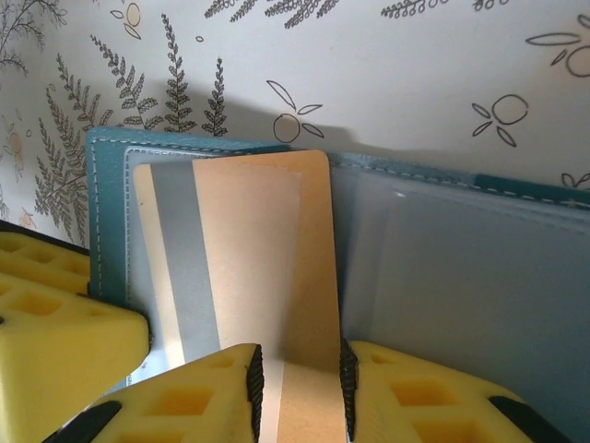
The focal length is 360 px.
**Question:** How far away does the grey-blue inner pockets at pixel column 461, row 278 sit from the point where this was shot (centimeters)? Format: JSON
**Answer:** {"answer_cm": 7.4}

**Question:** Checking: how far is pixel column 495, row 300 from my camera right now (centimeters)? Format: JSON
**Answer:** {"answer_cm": 7.2}

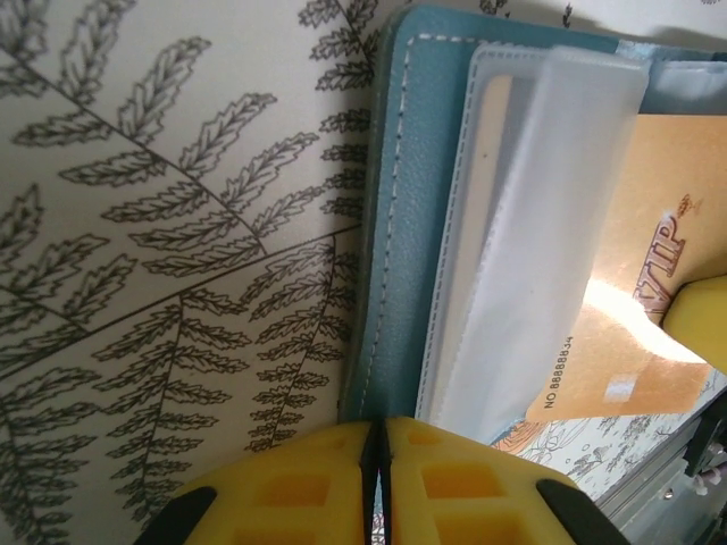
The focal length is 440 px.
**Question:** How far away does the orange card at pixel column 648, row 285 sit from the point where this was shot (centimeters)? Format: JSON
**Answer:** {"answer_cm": 11.1}

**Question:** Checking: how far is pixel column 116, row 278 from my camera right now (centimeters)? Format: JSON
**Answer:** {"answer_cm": 5.5}

